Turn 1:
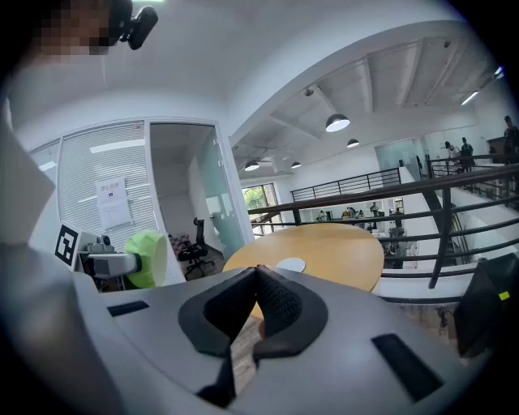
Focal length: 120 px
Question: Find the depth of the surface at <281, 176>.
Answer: Roughly 6.71 m from the viewpoint.

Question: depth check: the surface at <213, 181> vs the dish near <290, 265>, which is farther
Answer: The surface at <213, 181> is the farther one.

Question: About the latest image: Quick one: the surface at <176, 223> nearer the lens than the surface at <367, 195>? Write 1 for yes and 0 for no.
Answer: 0

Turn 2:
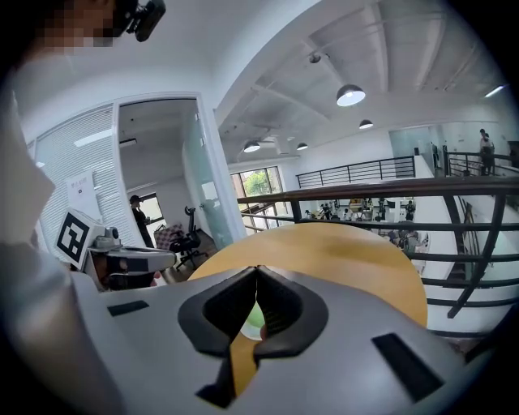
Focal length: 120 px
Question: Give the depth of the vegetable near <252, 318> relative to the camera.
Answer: Approximately 0.28 m.

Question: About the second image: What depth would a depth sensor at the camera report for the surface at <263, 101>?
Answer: About 2.90 m.

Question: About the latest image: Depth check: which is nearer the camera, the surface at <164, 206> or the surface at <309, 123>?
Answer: Looks like the surface at <164, 206>.

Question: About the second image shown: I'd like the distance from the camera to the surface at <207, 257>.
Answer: Roughly 2.17 m from the viewpoint.

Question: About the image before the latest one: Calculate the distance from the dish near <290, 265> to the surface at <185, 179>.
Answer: My estimate is 4.10 m.

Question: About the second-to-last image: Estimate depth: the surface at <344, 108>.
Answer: Roughly 3.42 m from the viewpoint.

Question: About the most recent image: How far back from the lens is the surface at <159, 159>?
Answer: About 2.87 m from the camera.

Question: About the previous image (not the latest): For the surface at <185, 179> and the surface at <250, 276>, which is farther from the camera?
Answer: It's the surface at <185, 179>.

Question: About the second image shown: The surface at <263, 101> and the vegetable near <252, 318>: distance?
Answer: I'd say 4.25 m.

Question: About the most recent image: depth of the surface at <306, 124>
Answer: About 4.82 m.

